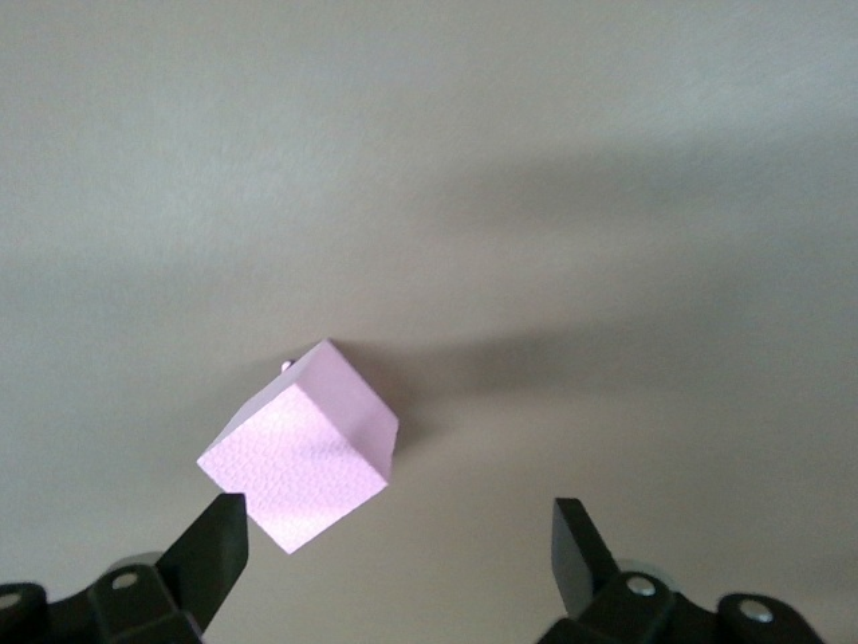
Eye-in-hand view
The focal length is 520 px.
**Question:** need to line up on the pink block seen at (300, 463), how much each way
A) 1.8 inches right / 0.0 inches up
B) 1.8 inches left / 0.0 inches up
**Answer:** B)

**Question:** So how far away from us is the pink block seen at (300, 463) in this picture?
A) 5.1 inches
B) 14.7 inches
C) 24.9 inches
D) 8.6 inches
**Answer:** D)

